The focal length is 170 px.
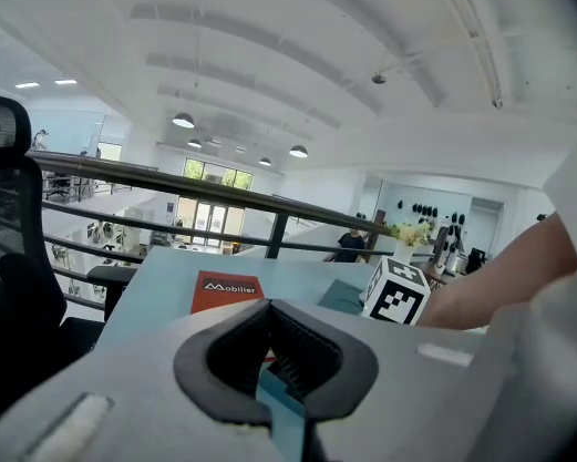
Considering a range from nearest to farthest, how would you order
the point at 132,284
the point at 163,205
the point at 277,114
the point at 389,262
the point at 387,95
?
the point at 389,262
the point at 132,284
the point at 387,95
the point at 277,114
the point at 163,205

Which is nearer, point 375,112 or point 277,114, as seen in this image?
point 375,112

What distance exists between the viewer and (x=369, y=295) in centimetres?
21.7

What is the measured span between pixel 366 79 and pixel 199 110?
15.517 feet

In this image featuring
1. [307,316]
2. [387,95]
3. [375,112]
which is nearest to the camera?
[307,316]

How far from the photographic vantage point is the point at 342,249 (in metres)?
1.129

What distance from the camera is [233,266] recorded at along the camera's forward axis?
57.8 cm

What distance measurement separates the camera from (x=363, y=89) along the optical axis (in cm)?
276.4

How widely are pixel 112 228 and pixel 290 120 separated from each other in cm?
617.8

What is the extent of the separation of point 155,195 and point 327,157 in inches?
246.76

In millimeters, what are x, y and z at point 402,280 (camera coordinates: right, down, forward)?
(140, 62, 186)

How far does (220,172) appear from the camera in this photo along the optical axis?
5574 millimetres

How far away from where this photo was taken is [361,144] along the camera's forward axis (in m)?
4.169

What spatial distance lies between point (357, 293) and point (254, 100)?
507.4cm

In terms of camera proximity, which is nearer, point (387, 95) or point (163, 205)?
point (387, 95)

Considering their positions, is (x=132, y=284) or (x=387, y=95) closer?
(x=132, y=284)

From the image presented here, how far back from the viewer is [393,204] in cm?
483.2

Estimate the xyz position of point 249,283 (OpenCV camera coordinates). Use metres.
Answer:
(-0.103, 0.144, 0.441)

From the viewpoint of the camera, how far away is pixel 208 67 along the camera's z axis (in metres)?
2.541

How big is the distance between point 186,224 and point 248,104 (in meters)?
4.919

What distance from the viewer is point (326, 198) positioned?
16.771ft

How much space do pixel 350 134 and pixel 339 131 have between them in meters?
0.441

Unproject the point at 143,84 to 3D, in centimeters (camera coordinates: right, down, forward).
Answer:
(-340.9, -354.6, 224.6)
